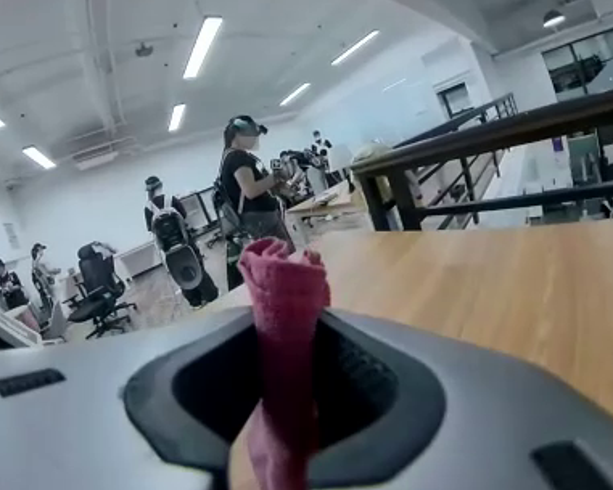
> how far is point (494, 166) from point (184, 15) in real life
Measure in m. Roughly is fine. Tell me briefly.
About 4.4 meters.
> Point (129, 124) vs point (184, 15): is the first one nearer the camera? Reply YES or NO.
NO
> How far back from the lens is point (494, 166)? Measure in m. Roughly is fine. Tell me briefly.
Estimated at 2.4 meters.
> Is point (485, 147) at less than 1 meter from the camera? Reply YES or NO.
YES
> Work out how far point (108, 304) is from the camera's viewpoint. Measure in m. Roughly is fine. Tell me briefly.
The depth is 2.4 meters.
> How far do you reckon point (433, 155) is from point (129, 124)? Measure in m. Roughly is fine. Tell me briefly.
Best guess: 5.7 meters.
> Quick sanity check: point (190, 216) more than 2 meters out from the camera? Reply YES or NO.
YES
